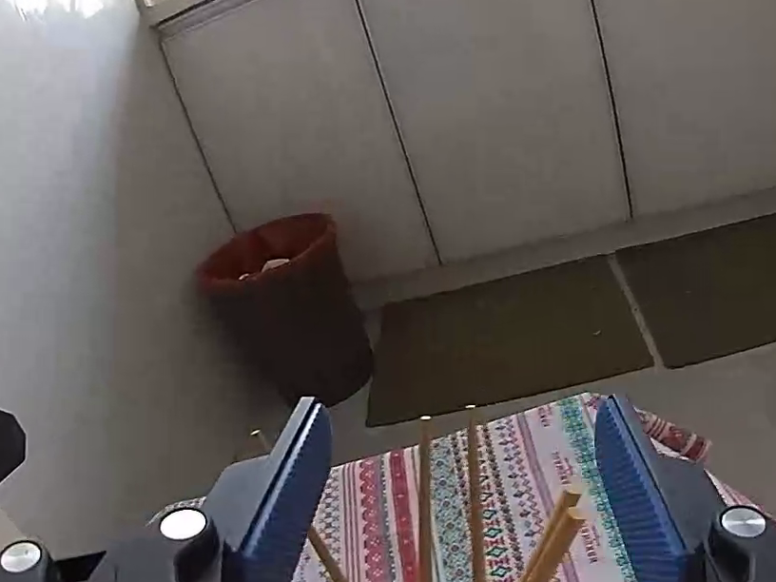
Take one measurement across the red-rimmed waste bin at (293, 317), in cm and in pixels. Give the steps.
True size ≈ 22.0 cm
Opposite edges: (231, 333), (352, 298)
Size in pixels = √((352 − 231)² + (333 − 298)²) = 126 px
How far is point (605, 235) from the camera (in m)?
1.16
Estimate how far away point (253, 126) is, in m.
1.04
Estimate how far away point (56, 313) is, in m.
0.62
